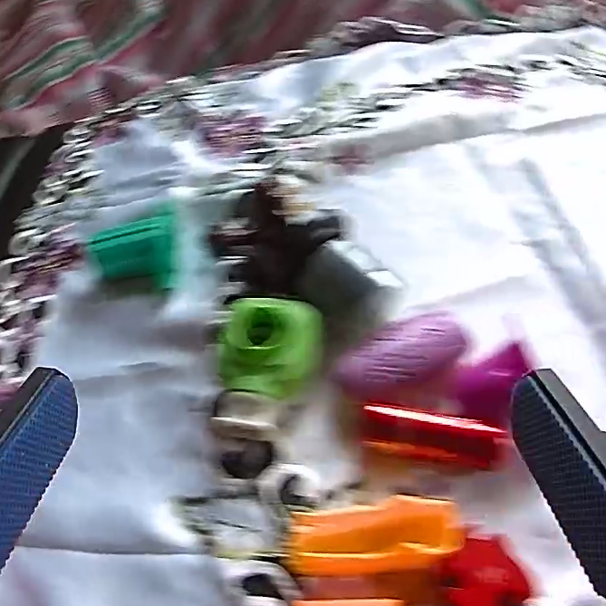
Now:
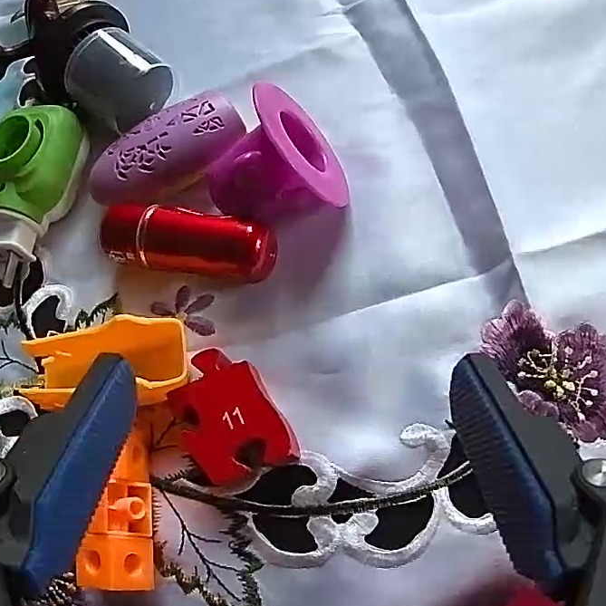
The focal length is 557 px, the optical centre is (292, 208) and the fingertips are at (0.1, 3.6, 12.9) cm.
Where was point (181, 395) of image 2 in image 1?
[445, 560]
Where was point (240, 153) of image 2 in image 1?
[487, 369]
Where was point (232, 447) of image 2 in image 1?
[487, 599]
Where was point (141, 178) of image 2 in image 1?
[394, 381]
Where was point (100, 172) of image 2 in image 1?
[348, 370]
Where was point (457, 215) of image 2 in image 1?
out of view
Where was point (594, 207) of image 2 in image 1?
out of view
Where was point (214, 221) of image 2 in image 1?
[467, 424]
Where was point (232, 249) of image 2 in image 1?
[479, 446]
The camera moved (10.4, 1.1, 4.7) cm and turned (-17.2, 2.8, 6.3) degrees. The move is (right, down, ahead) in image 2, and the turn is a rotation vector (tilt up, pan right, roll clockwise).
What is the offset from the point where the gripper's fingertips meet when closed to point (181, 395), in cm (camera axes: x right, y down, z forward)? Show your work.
Same point in image 1: (445, 560)
Lens distortion: too large to triangulate
Estimated depth ≈ 18.0 cm
Right of the camera ≈ -3.8 cm
Down from the camera ≈ 6.4 cm
Offset = (right, down, depth) - fingertips = (-3.8, 6.4, 18.0) - (0.1, 3.6, 12.9) = (-3.9, 2.8, 5.1) cm
Would the fingertips close on that exact spot? no
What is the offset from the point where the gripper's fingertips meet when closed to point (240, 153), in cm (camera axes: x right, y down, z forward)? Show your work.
Same point in image 1: (487, 369)
Lens distortion: too large to triangulate
Estimated depth ≈ 21.3 cm
Right of the camera = (x - centre x) * depth / focal length = (240 - 292) * 21.3 / 557 = -2.0 cm
Down from the camera = (y - centre y) * depth / focal length = (153 - 208) * 21.3 / 557 = -2.1 cm
Offset = (right, down, depth) - fingertips = (-2.0, -2.1, 21.3) - (0.1, 3.6, 12.9) = (-2.1, -5.7, 8.4) cm
Would the fingertips close on that exact spot? no
